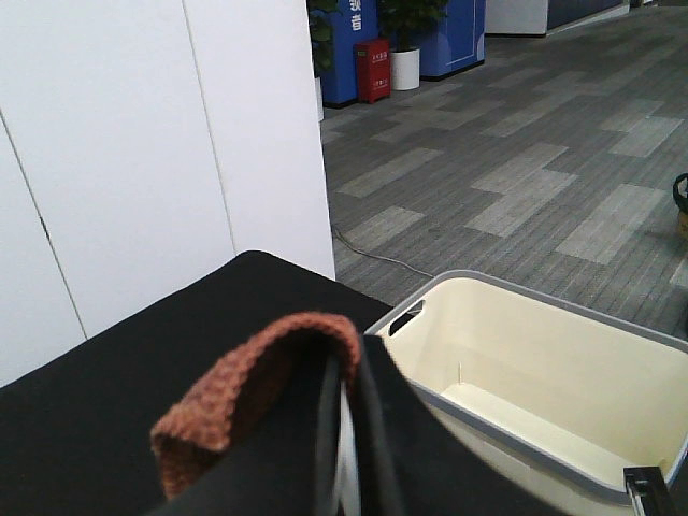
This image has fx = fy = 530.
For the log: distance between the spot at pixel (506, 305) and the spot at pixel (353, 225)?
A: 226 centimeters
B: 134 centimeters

A

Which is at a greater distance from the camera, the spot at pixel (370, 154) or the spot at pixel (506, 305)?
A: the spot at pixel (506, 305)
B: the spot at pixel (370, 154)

B

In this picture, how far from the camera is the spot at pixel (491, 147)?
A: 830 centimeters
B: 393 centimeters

B

